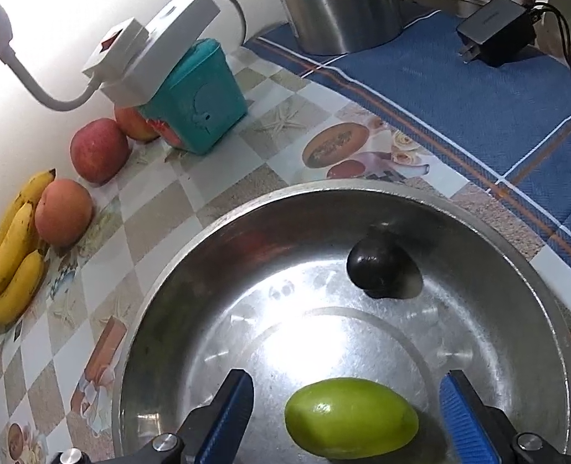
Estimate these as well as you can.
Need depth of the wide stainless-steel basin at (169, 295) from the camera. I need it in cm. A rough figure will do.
19cm.

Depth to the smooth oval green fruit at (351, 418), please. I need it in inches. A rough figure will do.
4in.

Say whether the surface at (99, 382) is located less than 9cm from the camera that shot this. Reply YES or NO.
NO.

